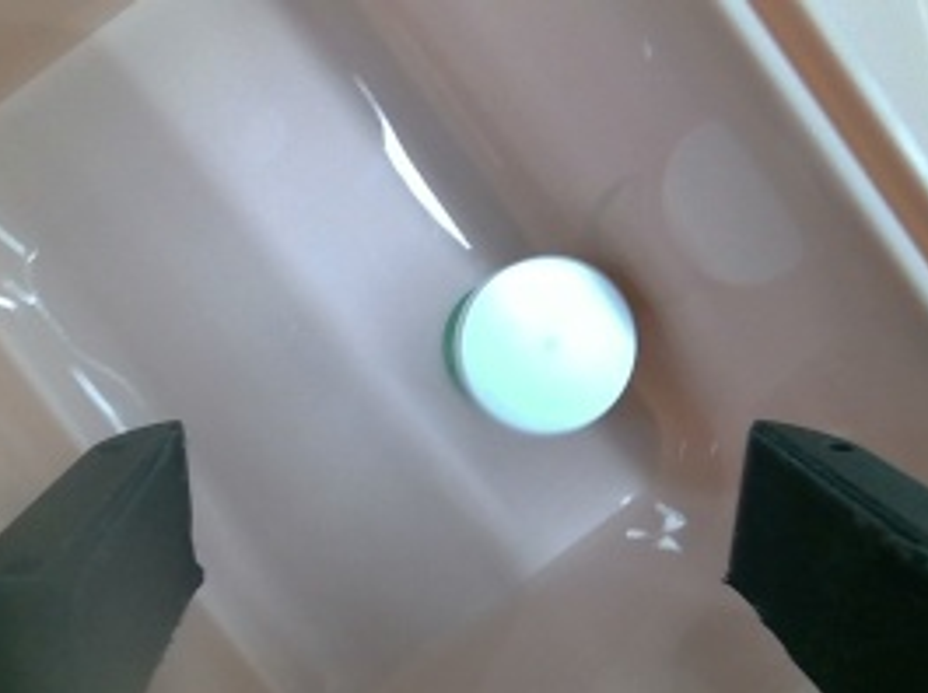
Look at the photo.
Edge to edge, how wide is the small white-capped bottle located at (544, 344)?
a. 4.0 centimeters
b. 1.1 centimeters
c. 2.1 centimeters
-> a. 4.0 centimeters
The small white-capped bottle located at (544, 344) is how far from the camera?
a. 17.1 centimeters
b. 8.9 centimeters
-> a. 17.1 centimeters
